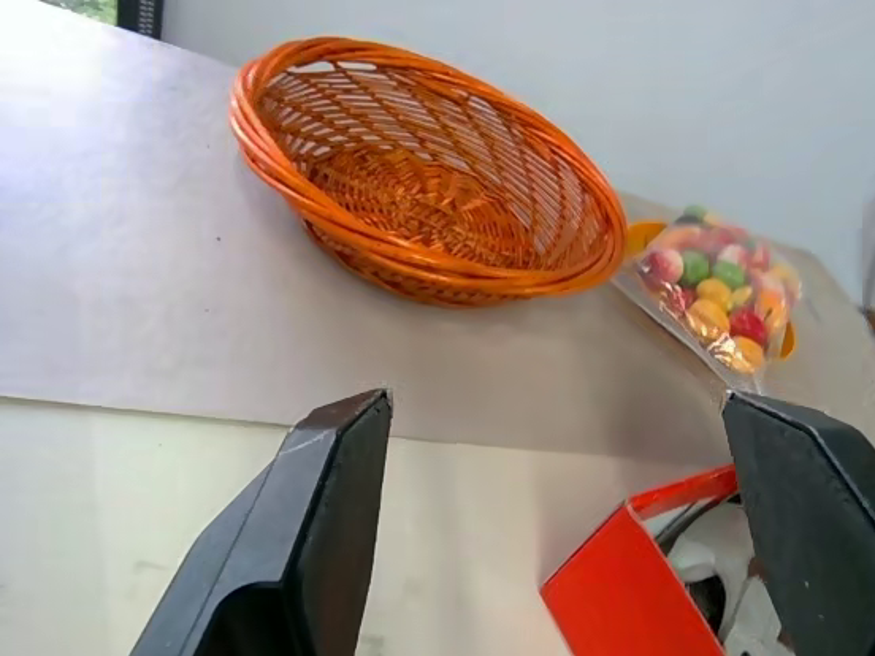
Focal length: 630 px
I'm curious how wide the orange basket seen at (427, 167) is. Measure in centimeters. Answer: approximately 22.1 centimeters
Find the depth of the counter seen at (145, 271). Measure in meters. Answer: approximately 0.286 meters
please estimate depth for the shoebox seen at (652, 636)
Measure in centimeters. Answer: approximately 22.4 centimeters
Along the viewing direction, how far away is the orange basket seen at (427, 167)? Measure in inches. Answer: approximately 16.7 inches
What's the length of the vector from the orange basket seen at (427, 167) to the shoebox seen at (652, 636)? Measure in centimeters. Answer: approximately 32.7 centimeters
